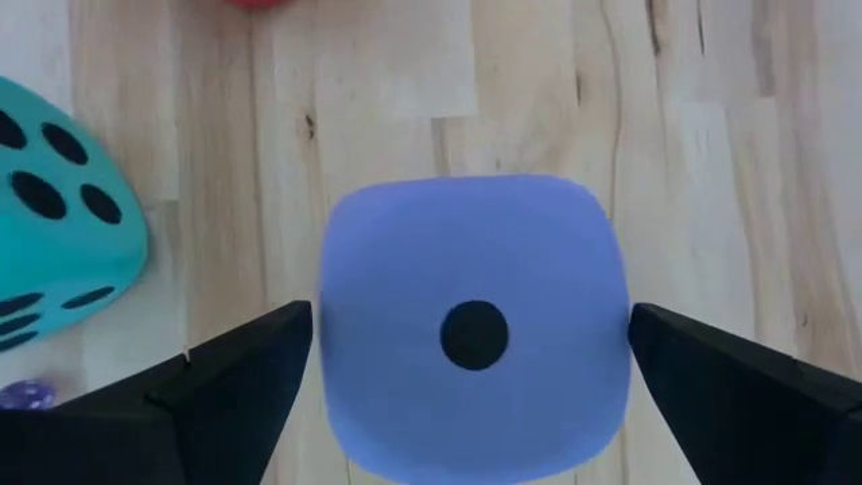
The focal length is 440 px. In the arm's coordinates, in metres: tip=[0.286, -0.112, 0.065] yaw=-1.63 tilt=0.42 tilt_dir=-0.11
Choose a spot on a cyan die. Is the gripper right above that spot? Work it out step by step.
Cyan die: pixel (73, 224)
Where the gripper would land: (474, 318)
Offset right in the image ≈ -0.126 m
Offset up in the image ≈ 0.026 m
Image right, in the arm's axes = (cos(yaw), sin(yaw)) = (cos(-1.63), sin(-1.63)) = (-0.059, -0.998)
Image up, in the arm's axes = (-sin(yaw), cos(yaw)) = (0.998, -0.059)
Move = offset right × image right + offset up × image up = -0.126 × (-0.059, -0.998) + 0.026 × (0.998, -0.059) = (0.033, 0.124) m
New position = tip + move = (0.286, -0.112) + (0.033, 0.124) = (0.319, 0.012) m
Distance to move = √(0.033² + 0.124²) = 0.128 m
Lined up (within 0.02 m)? 0.128 ≥ 0.02, so no
